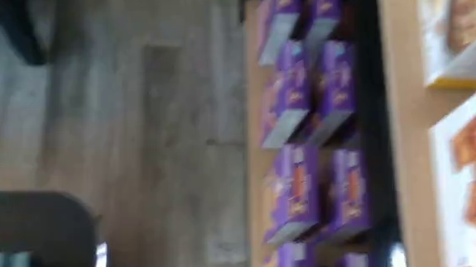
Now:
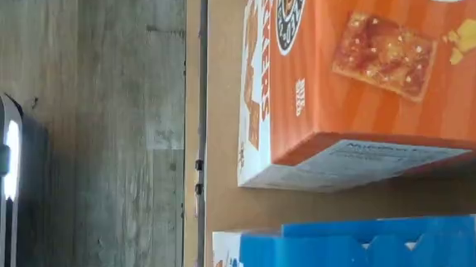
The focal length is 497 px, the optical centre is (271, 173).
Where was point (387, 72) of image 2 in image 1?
out of view
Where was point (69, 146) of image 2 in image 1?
[131, 263]
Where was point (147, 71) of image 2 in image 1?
[208, 185]
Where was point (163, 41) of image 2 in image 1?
[222, 156]
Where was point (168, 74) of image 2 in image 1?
[228, 187]
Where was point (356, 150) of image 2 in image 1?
out of view
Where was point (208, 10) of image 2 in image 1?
[394, 133]
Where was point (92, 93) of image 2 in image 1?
[154, 208]
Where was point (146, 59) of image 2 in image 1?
[207, 173]
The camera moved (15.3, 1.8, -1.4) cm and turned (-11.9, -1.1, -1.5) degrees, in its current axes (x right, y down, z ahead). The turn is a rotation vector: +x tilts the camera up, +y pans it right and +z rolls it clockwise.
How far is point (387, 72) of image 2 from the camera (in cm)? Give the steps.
Same point in image 1: out of view, so can't triangulate
Depth by eye ≈ 17.0 cm
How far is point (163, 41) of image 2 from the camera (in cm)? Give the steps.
Same point in image 1: (222, 156)
Lens distortion: small
With the camera's turn undone = (222, 156) rotated by (11.9, 1.1, 1.5) degrees = (232, 49)
Disparity in x = 232 − 163 = 69 px
Pixels from centre = 232 − 271 = -39 px
Depth = (focal length × move right − pixels from centre × move ahead) ÷ disparity = (497 × 15.3 − (-39) × (-1.4)) ÷ 69 = (7604.1 − 54.6) ÷ 69 = 7549.5 ÷ 69 = 109.4 cm
